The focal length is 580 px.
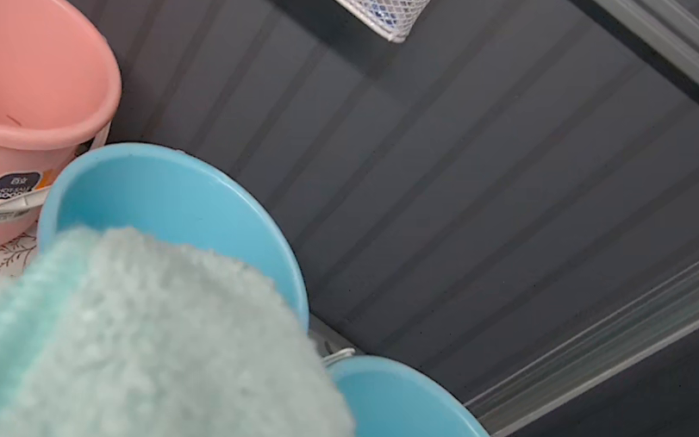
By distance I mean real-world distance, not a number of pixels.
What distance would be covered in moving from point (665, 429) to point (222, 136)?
0.516m

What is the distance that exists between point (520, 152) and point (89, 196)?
424 millimetres

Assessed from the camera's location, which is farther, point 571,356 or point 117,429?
point 571,356

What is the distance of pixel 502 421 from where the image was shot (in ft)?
2.575

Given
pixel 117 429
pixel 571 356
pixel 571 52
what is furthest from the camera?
pixel 571 356

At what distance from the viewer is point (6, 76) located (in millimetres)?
542

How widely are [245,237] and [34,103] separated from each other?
27.5 centimetres

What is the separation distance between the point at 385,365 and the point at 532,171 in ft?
0.878

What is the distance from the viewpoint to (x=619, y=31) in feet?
1.873

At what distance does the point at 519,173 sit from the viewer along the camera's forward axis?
2.117ft

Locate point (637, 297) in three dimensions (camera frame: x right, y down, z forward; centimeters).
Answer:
(28.8, 7.7, 69.8)

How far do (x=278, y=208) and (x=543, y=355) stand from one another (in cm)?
34.9

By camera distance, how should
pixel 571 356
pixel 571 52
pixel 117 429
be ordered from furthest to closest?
pixel 571 356 > pixel 571 52 > pixel 117 429

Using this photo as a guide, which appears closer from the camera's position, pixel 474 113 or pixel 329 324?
pixel 474 113

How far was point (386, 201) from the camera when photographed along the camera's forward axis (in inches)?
26.84

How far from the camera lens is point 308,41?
1.986 feet

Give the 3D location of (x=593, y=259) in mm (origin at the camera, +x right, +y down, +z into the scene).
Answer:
(242, 39, 682)

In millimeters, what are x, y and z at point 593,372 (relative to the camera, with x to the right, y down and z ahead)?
(255, 158, 721)

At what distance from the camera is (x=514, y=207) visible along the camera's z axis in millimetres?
665

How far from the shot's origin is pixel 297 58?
0.614m

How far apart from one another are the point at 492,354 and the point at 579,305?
0.373 feet

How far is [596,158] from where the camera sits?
0.629 m
